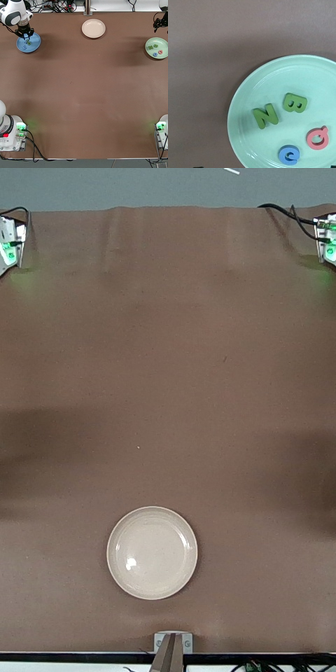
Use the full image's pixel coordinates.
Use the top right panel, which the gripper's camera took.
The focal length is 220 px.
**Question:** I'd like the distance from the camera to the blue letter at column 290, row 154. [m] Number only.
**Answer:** 0.313

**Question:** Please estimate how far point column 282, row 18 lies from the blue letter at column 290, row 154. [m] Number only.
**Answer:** 0.194

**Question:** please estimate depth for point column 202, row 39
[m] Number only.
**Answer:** 0.301

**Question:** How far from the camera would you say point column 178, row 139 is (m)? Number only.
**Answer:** 0.341

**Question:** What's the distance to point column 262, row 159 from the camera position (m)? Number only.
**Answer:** 0.320

